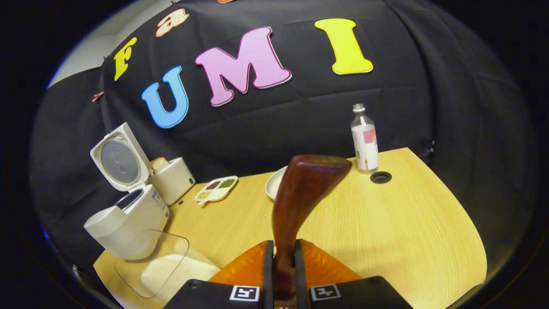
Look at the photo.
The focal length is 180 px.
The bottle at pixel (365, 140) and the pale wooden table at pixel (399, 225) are 22.9 centimetres apart.
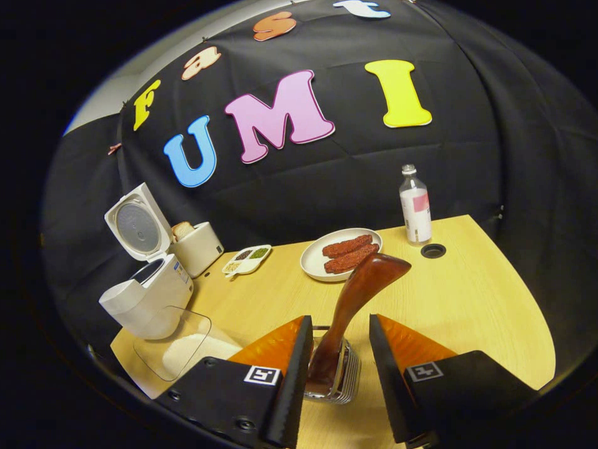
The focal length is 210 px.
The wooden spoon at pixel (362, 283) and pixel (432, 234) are 37.8 centimetres apart.
